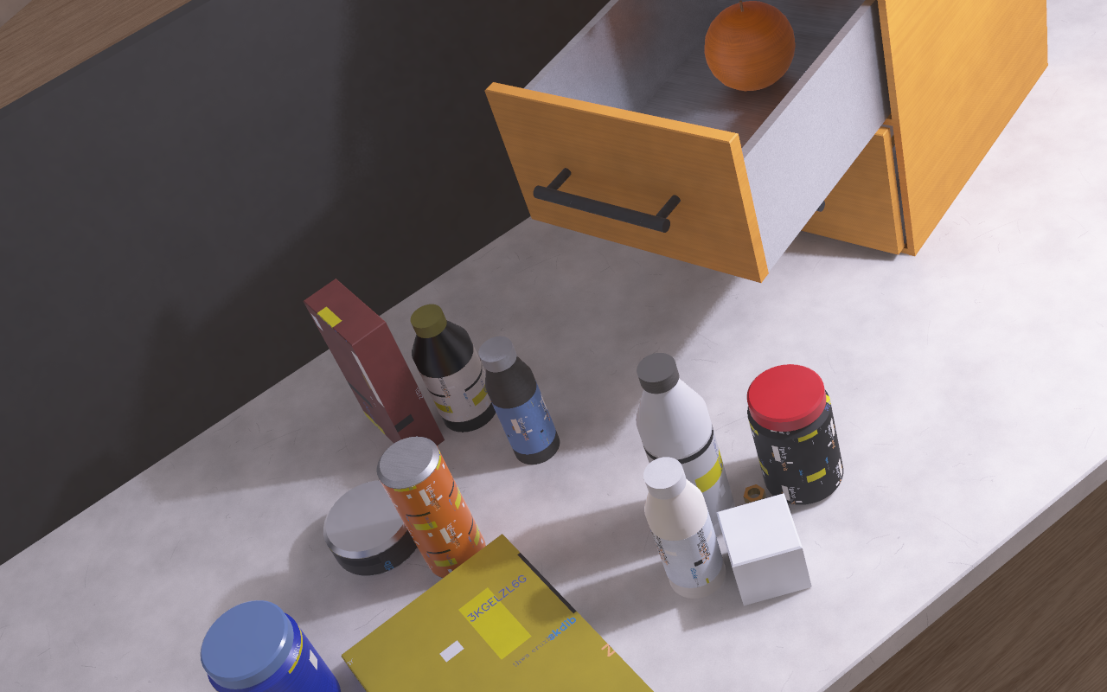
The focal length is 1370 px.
[request] Let me know how far beyond the jar at (263, 653) the can at (367, 531) sits along the viewing direction. Tell me briefly.
[reply] The gap is 0.16 metres.
[request] Let me know how far beyond the spot at pixel (399, 369) the spot at pixel (400, 334) sits along the viewing direction. Tell me briefly.
[reply] The gap is 0.20 metres.
[request] Let me know how far beyond the bottle at (451, 370) the spot at pixel (322, 155) sits along the viewing direction. Tell me briefly.
[reply] The gap is 0.21 metres.
